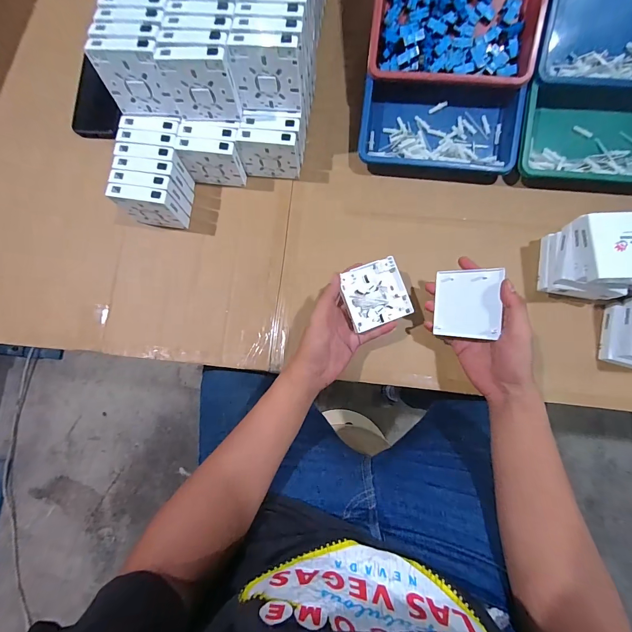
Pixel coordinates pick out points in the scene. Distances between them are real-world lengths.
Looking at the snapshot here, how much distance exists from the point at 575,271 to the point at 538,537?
0.33 meters

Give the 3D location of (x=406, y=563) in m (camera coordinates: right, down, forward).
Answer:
(0.090, 0.248, 0.331)

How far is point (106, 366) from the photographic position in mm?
1217

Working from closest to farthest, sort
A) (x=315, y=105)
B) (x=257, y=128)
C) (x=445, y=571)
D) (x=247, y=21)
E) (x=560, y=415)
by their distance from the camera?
1. (x=445, y=571)
2. (x=247, y=21)
3. (x=257, y=128)
4. (x=315, y=105)
5. (x=560, y=415)

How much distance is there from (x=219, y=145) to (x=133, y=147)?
0.415 ft

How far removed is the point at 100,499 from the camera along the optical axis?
1159 mm

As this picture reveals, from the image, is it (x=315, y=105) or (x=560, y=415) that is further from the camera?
(x=560, y=415)

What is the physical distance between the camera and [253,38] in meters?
0.40

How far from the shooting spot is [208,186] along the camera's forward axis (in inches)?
22.11

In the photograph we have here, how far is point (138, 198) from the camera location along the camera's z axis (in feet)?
1.53

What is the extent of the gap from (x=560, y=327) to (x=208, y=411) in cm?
55.1

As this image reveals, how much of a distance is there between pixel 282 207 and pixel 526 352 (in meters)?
0.40

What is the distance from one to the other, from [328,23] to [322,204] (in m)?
0.34

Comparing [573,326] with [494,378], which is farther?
[573,326]

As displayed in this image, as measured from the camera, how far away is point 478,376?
422 mm

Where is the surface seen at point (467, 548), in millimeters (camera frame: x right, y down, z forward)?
(179, 273, 390)

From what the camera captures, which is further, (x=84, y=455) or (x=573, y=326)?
(x=84, y=455)

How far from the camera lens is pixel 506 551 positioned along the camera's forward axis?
1.243ft

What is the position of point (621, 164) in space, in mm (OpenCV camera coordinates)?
(473, -235, 512)

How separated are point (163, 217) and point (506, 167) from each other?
0.54m

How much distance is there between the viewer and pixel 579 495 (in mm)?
1145

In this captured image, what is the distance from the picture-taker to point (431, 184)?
53.2 centimetres

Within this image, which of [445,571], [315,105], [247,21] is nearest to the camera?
[445,571]
